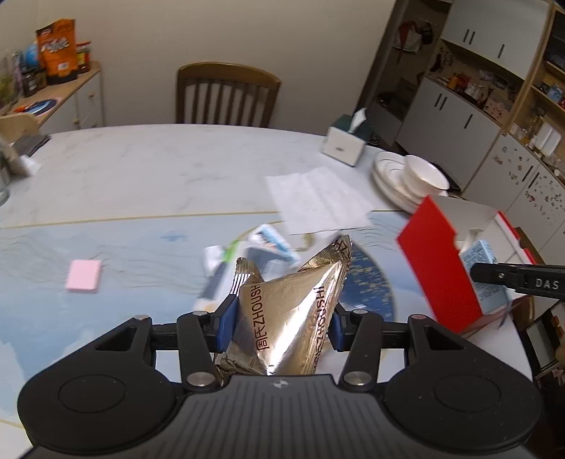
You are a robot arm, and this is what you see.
larger camera distance the surface at <388, 47> or the surface at <137, 261>: the surface at <388, 47>
the surface at <350, 38> camera depth: 1.042 m
the surface at <93, 162> vs the surface at <341, 99> farther: the surface at <341, 99>
